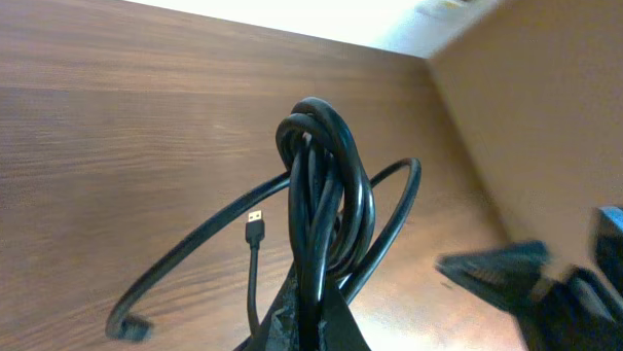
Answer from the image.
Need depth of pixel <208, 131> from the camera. Looks like 46.2 cm.
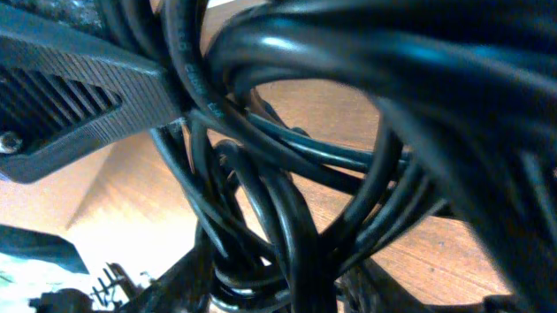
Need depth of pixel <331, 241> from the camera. Looks like 8.0 cm.
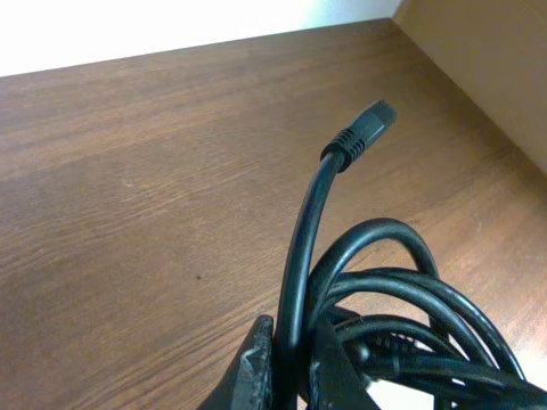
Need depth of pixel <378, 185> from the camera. Looks like 55.3 cm.
